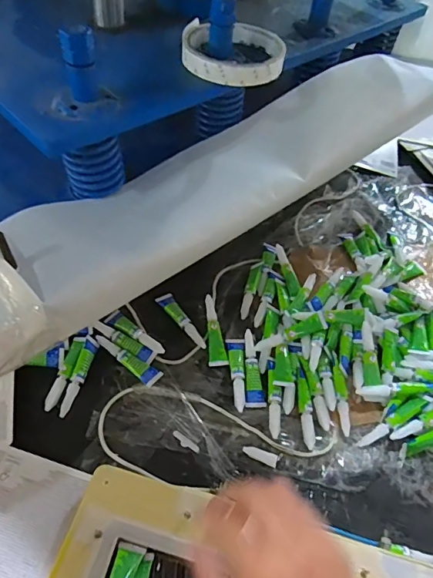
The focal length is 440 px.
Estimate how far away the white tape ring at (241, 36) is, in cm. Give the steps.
Edges: (181, 50), (284, 59)
Physical size ~ 9.0 cm
Size in pixels = sqrt((284 - 181)**2 + (59 - 50)**2) = 103 px
Depth = focal length * physical size / size in pixels = 440 * 9.0 / 103 = 38.4 cm
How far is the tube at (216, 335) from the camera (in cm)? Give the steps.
Edges: (209, 295), (213, 367)
Physical size ~ 7.8 cm
Size in pixels = sqrt((213 - 209)**2 + (367 - 295)**2) = 72 px
Depth = focal length * physical size / size in pixels = 440 * 7.8 / 72 = 47.7 cm
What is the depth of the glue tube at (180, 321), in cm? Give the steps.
Edges: (159, 297), (206, 347)
Physical size ~ 7.5 cm
Size in pixels = sqrt((206 - 159)**2 + (347 - 297)**2) = 69 px
Depth = focal length * physical size / size in pixels = 440 * 7.5 / 69 = 47.8 cm
